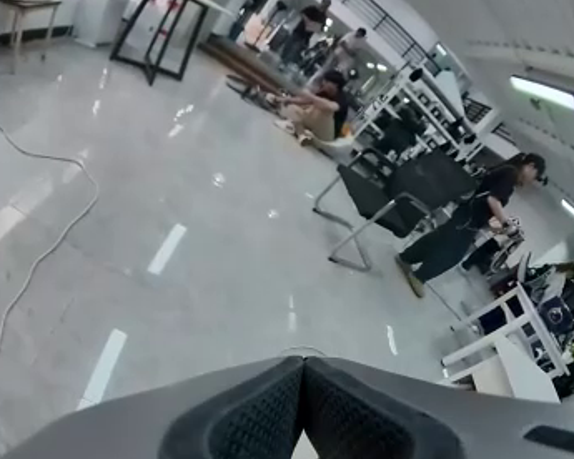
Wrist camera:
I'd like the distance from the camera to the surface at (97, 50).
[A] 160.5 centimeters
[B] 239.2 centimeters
A
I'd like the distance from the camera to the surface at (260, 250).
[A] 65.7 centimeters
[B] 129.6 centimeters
B
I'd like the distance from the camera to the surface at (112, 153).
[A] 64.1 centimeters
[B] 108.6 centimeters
B
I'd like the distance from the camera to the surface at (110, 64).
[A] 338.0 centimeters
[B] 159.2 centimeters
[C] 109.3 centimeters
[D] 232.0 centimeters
B
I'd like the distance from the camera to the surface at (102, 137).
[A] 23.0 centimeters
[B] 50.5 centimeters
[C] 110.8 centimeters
C
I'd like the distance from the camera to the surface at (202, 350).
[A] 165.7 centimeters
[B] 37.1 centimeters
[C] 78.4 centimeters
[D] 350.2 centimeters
C
